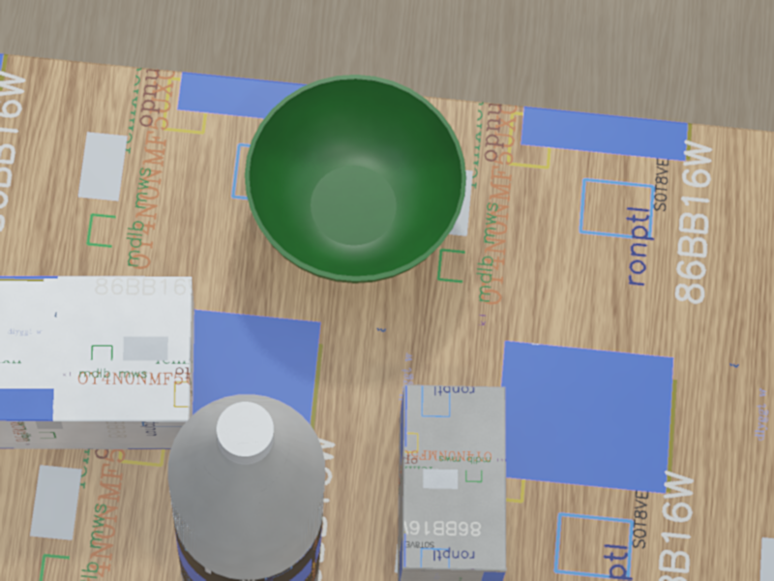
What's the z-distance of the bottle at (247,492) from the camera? 4.8 feet
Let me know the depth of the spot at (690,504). 5.7 feet
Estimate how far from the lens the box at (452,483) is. 5.5 feet
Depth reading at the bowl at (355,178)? 5.9 feet
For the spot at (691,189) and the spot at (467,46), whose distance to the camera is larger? The spot at (467,46)
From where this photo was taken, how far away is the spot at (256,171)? 5.8 feet
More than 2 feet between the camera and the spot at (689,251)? Yes
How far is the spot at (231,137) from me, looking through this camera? 6.0 feet
